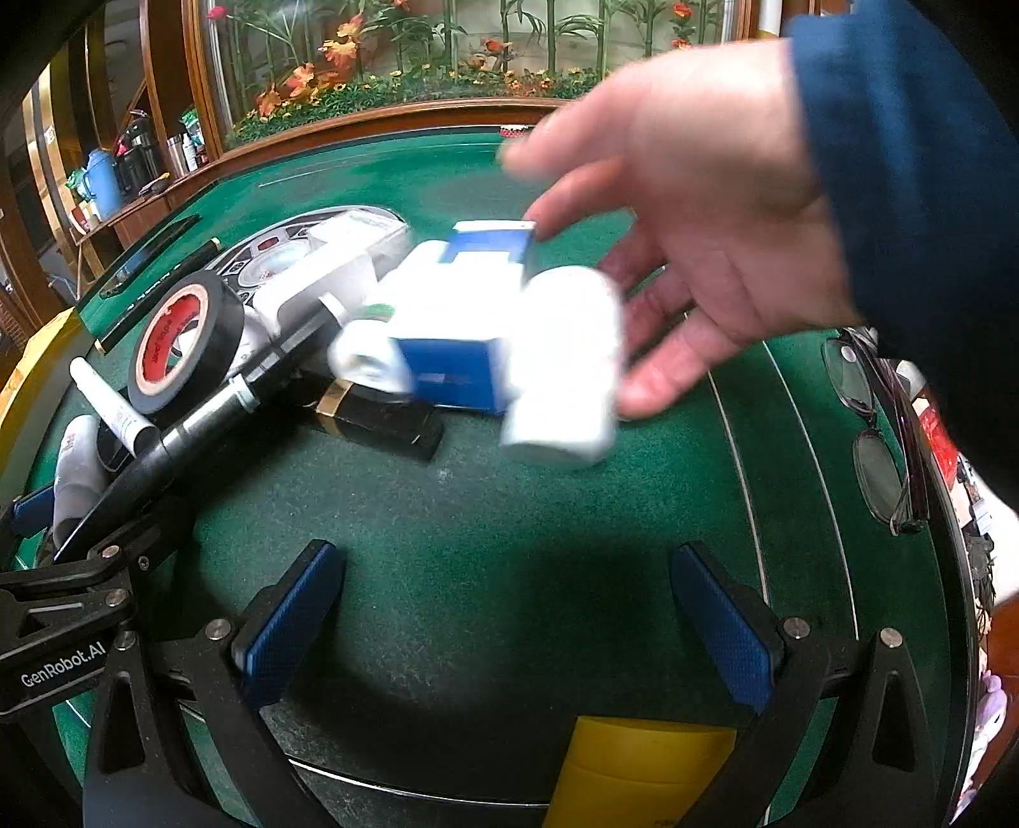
Query: Would the small black box go between two walls 1.2 inches apart?
Result: Yes.
Query: How far is the white jar from where the picture was taken? No need to be exact. Don't use digits.
Result: Five inches.
